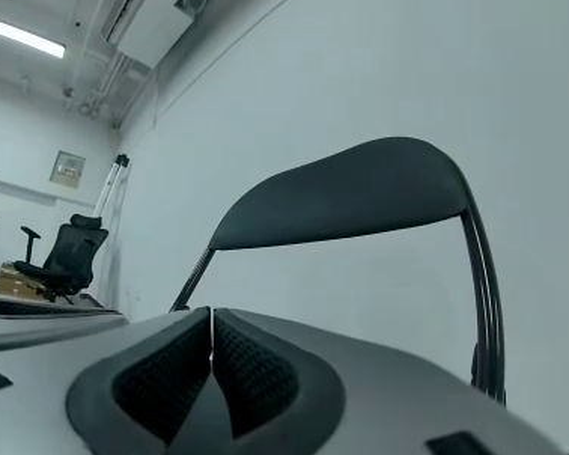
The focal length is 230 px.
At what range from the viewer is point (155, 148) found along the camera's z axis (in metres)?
1.922

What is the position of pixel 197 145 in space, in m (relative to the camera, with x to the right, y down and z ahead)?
(-0.594, -0.583, 1.454)

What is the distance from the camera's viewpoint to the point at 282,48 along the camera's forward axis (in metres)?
1.115

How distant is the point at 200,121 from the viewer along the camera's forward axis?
1492 mm

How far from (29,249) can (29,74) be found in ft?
10.710

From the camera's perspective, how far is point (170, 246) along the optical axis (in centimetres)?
142.5

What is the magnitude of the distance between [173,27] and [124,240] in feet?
7.908

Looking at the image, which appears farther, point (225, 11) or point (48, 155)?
point (48, 155)

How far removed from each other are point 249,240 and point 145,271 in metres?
1.611

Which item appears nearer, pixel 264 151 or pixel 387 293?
pixel 387 293

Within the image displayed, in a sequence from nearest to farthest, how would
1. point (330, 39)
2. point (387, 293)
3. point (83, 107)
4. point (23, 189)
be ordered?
point (387, 293), point (330, 39), point (23, 189), point (83, 107)

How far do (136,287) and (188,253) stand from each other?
2.746 ft

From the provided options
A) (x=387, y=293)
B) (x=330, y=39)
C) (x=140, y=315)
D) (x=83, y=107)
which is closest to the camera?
(x=387, y=293)

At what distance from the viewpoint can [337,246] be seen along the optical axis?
30.24 inches

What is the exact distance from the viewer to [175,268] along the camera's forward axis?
1347 millimetres

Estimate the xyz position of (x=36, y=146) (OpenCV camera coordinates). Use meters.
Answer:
(-3.926, -1.235, 2.092)

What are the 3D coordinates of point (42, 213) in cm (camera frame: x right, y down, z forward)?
(-376.2, -9.7, 228.7)

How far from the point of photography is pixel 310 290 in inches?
31.24

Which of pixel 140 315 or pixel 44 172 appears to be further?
pixel 44 172

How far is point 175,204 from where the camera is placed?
149.1cm

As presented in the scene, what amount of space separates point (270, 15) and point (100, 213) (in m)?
2.785

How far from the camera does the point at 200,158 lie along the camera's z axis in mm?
1400

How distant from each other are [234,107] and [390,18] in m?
0.979
